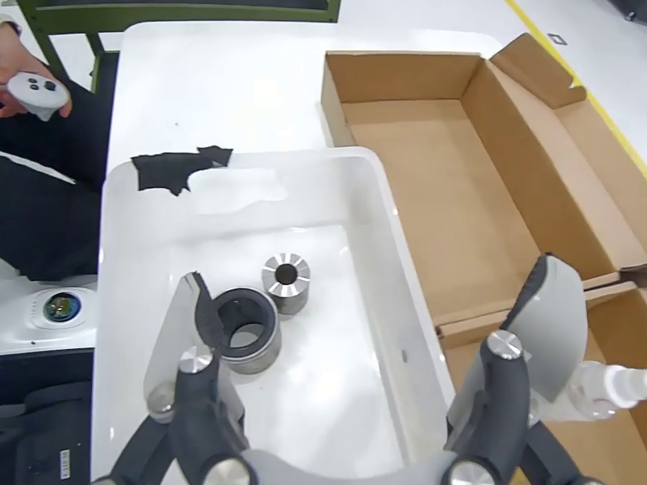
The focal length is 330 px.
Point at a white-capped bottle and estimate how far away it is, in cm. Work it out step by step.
Pixel: (599, 390)
Edge pixels: (596, 361), (601, 419)
Size in pixels = sqrt((601 - 596)^2 + (419 - 361)^2) = 58 px
Real size: about 3.7 cm
Depth = focal length * real size / size in pixels = 330 * 3.7 / 58 = 21.1 cm
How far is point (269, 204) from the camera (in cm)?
29.4
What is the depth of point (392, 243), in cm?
24.1
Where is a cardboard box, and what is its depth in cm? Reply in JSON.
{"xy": [502, 163], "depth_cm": 40.9}
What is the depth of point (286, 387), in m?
0.27
